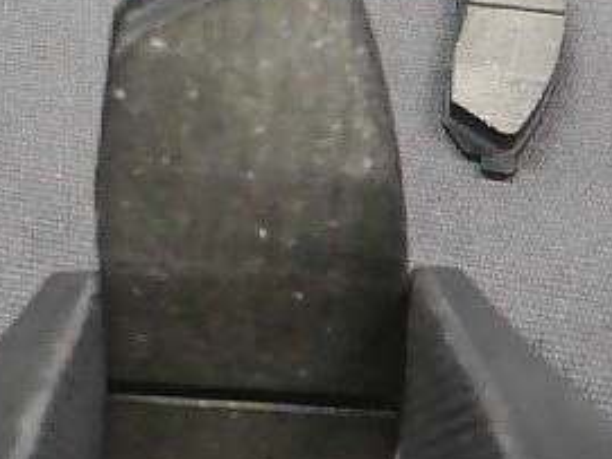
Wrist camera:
the surface at (439, 236) z distance from camera (cm) = 34.8
extra camera distance the surface at (599, 154) compared to the surface at (213, 423) (cm) = 22.9
line length the surface at (213, 423) to the surface at (344, 53) (cm) = 4.6
camera depth of the surface at (525, 412) (cm) = 9.4
the surface at (606, 157) vs the surface at (344, 53) nearer = surface at (344, 53)
distance from camera to the surface at (68, 288) (cm) = 11.0
Distance (the surface at (599, 154), the surface at (606, 157)) (cm) = 0.2
